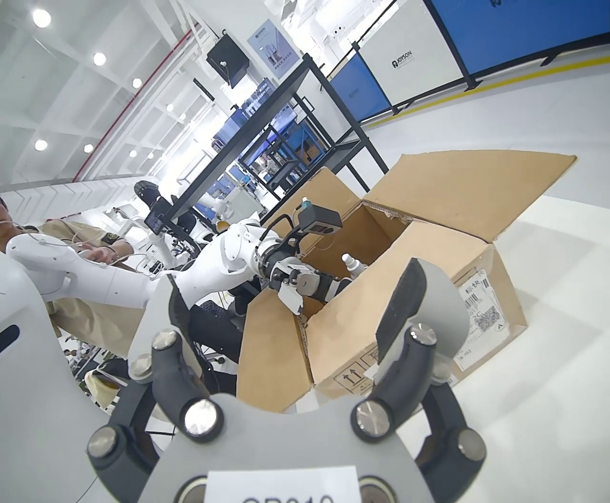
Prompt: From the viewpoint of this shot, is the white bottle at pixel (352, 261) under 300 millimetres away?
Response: no

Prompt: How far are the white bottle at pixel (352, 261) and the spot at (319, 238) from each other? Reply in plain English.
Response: Roughly 125 millimetres.

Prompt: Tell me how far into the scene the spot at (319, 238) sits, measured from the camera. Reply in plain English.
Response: Depth: 514 millimetres.

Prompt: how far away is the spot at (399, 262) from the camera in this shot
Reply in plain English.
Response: Maybe 288 millimetres.

